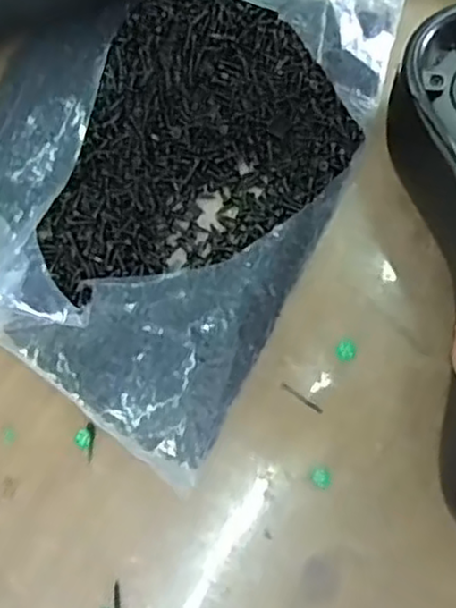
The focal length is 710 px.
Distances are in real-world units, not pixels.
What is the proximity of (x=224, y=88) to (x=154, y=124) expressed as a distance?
42mm

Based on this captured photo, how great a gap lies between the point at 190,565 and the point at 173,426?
64 millimetres

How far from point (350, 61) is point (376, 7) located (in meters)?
0.031

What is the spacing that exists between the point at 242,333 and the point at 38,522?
13.3 cm

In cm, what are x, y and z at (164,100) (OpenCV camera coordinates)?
(-3.4, -10.8, 36.9)

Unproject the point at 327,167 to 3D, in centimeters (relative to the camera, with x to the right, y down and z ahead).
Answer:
(5.3, -7.2, 36.8)

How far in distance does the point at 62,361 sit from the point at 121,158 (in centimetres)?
10.9

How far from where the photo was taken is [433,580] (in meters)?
0.339

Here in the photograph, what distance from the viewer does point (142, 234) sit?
0.368 m

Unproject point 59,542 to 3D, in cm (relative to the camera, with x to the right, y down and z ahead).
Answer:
(-8.0, 11.2, 35.3)

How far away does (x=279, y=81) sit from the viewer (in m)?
0.370

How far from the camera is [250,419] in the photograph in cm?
35.8

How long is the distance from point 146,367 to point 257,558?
103mm

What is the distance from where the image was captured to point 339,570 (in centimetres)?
34.2

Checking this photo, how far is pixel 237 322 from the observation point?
1.152 feet

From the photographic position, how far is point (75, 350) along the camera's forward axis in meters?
0.355

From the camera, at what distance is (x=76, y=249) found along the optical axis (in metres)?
0.369

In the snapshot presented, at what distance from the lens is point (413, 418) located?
1.152 feet
